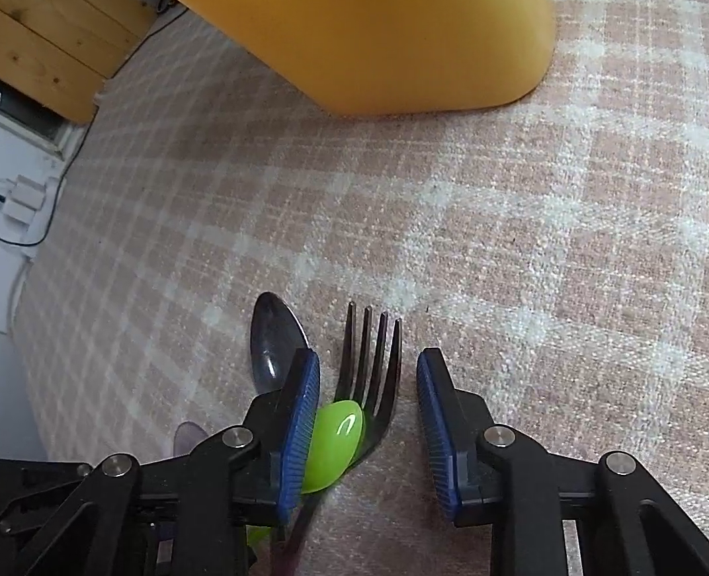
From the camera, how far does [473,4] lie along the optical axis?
9.5 cm

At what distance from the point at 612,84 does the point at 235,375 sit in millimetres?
203

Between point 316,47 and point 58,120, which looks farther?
point 58,120

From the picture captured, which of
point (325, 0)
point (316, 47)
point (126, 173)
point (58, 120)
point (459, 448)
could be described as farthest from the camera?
point (58, 120)

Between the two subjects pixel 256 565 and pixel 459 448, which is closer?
pixel 459 448

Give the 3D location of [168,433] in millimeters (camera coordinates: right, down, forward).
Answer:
(-102, 82, 199)

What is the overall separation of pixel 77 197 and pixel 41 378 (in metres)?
0.23

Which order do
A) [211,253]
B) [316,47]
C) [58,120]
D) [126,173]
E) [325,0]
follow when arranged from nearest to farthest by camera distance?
[325,0]
[316,47]
[211,253]
[126,173]
[58,120]

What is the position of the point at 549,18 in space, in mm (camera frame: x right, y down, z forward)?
(75, -103, 118)

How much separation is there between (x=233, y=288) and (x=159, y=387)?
0.263 feet

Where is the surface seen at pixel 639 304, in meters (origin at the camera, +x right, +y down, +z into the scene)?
(0.085, 0.007, 0.101)

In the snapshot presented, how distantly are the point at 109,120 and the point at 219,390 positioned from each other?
0.45 meters

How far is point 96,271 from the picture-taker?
1.009 ft

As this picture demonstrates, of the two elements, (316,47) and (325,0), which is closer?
(325,0)

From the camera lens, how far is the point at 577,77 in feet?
0.42

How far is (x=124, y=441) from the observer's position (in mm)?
223

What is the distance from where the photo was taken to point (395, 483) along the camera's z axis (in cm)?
12.8

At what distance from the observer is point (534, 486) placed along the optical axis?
6.3 centimetres

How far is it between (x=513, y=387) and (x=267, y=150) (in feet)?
0.57

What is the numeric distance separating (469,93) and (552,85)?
0.04 m

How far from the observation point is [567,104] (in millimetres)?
126

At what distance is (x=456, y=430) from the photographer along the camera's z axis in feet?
0.27

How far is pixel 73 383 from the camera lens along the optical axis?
0.949 ft
